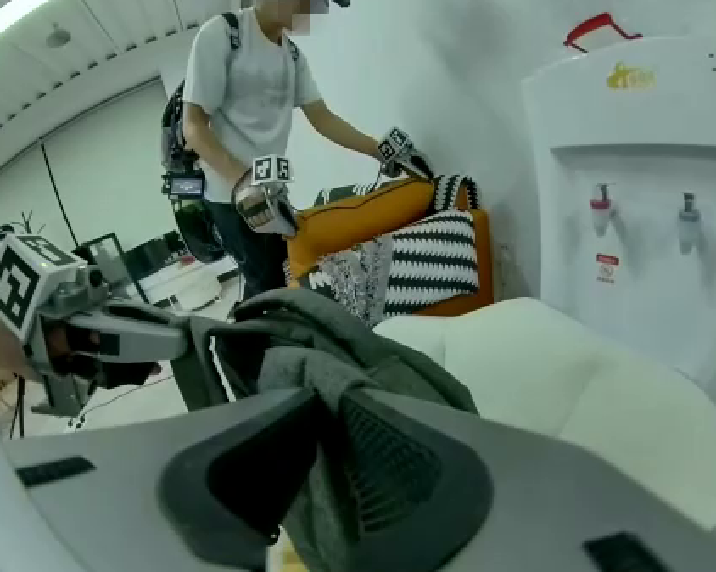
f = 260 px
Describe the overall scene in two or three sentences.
A person in a white T-shirt with a backpack is handling an orange cushion using hand-held grippers that carry black-and-white marker cubes. In the foreground, the camera's own gripper holds a dark grey-green cloth, with another gripper to the left. A white water dispenser and a pale cushioned surface are on the right.
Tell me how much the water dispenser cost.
Can't tell from the photo.
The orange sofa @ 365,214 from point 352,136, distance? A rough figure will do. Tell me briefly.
The straight-line distance between the orange sofa @ 365,214 and point 352,136 is 341 millimetres.
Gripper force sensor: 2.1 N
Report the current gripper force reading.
The gripper force sensor reads 2.1 N.
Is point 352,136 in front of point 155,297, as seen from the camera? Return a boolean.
true
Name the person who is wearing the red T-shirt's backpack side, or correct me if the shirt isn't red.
The T-shirt is white, not red.
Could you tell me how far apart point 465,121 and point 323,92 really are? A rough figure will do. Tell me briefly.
Measured in 3D, the distance from point 465,121 to point 323,92 is 1100 millimetres.
